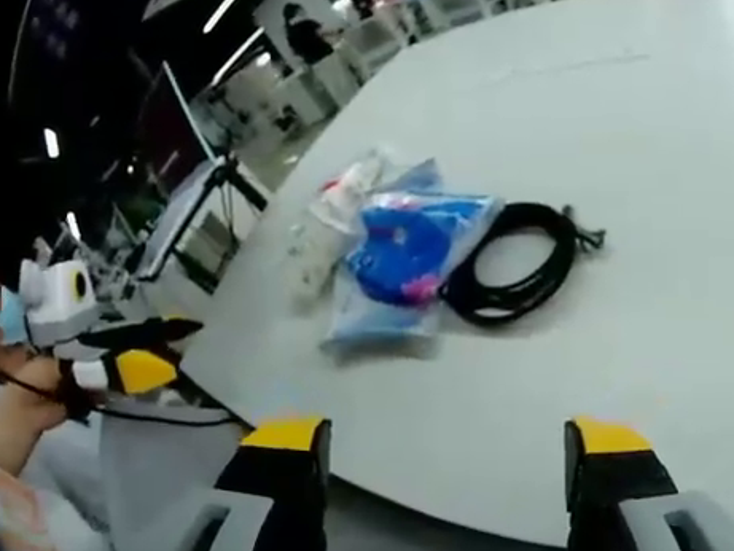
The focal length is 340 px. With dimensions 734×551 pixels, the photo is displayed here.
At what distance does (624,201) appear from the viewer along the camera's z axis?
0.202 m

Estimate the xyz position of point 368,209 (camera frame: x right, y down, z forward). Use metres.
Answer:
(0.001, -0.063, 0.321)

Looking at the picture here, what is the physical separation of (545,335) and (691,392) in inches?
4.13

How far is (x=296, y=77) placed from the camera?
351.6cm

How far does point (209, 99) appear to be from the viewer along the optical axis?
4201 mm

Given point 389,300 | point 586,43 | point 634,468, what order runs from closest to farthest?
point 634,468, point 389,300, point 586,43

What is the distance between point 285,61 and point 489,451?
505.7 cm

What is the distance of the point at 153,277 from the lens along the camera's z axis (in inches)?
19.26

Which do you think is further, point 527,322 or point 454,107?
point 454,107

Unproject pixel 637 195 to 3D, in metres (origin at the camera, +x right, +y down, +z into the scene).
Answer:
(0.210, -0.064, 0.197)

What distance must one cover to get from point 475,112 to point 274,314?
1.265 ft

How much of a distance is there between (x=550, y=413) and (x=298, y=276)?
258 millimetres

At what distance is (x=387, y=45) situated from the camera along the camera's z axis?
2.435m

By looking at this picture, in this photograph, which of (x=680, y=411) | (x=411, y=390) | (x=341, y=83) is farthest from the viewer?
(x=341, y=83)

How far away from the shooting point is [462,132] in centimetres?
40.4

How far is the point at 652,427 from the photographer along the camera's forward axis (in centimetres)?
11.8

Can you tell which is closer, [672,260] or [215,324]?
[672,260]

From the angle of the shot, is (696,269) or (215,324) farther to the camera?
(215,324)

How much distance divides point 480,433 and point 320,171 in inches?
21.74

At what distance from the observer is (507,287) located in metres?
0.224

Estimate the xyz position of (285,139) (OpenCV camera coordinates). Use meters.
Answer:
(-1.187, -1.828, 4.291)

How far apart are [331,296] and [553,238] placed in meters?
0.226

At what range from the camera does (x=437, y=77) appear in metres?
0.613
